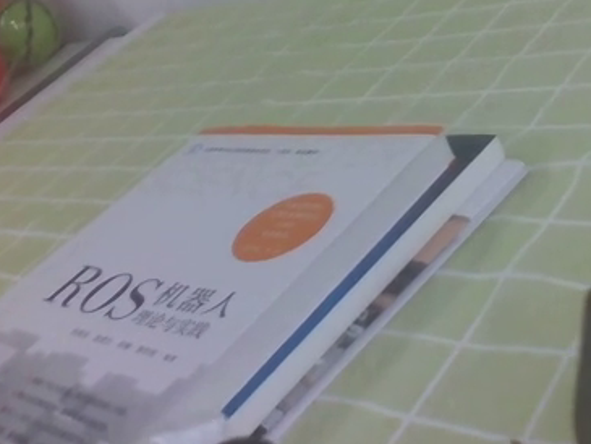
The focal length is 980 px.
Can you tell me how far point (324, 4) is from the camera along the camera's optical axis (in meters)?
0.853

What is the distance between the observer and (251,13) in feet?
3.037

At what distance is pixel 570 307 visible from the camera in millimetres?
371

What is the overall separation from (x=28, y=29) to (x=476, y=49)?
680 millimetres

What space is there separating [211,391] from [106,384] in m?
0.049

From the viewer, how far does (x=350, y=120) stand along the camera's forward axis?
2.007ft

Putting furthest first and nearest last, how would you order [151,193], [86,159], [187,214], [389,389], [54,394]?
[86,159]
[151,193]
[187,214]
[54,394]
[389,389]

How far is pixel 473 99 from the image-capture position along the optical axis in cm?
56.1

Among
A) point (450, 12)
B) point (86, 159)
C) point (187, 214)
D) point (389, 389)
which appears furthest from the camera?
point (86, 159)

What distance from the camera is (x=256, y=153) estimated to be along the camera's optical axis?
531 mm

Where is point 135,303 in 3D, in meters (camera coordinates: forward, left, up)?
(0.444, 0.072, -0.037)

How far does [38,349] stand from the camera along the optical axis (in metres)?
0.446

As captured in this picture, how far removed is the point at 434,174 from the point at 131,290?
0.494 ft

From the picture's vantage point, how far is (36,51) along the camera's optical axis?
45.18 inches

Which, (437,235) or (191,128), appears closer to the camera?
(437,235)

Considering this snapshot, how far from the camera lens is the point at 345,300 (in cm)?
41.4

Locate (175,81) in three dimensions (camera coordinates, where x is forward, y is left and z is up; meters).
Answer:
(0.844, 0.103, 0.121)

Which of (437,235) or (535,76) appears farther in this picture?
(535,76)

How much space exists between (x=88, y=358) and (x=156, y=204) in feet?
0.423

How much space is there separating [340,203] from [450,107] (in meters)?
0.153

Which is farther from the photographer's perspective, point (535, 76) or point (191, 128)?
point (191, 128)

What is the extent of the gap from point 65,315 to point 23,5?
0.774 meters

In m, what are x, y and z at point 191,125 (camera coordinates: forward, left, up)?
(0.728, 0.077, 0.072)
